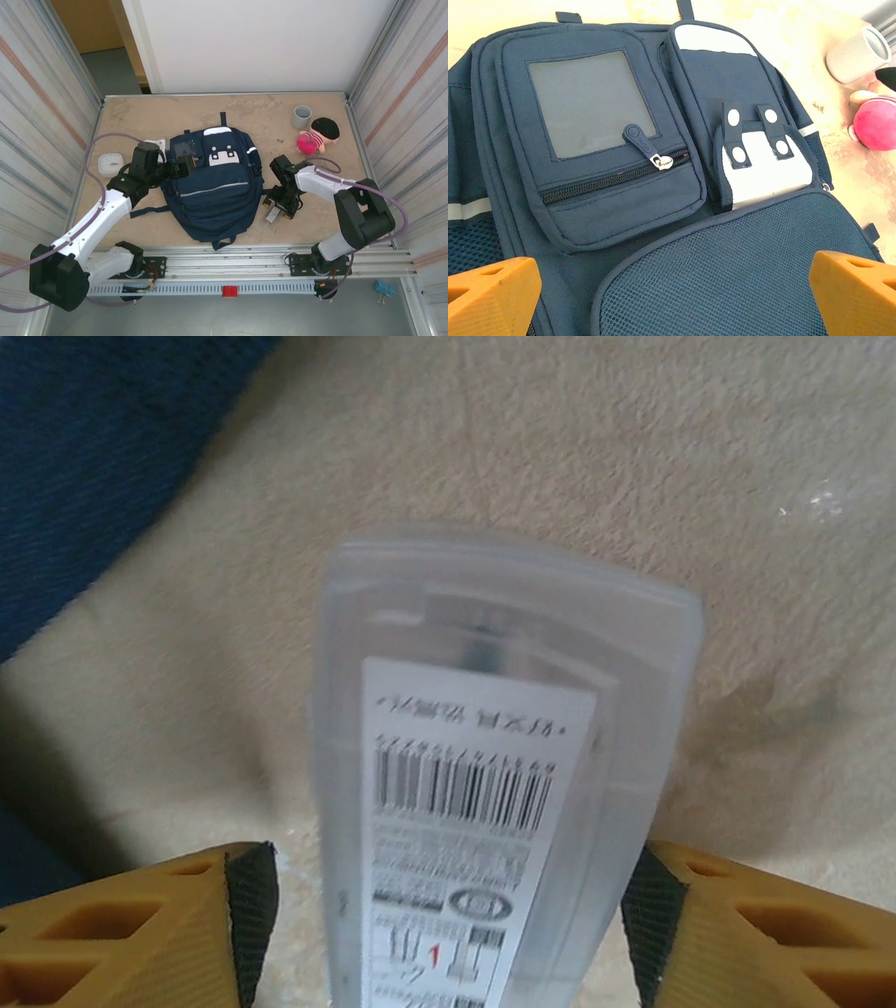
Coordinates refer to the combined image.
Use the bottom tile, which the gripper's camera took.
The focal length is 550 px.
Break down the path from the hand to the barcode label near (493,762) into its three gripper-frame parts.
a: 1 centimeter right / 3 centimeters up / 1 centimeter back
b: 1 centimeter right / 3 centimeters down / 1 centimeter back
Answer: a
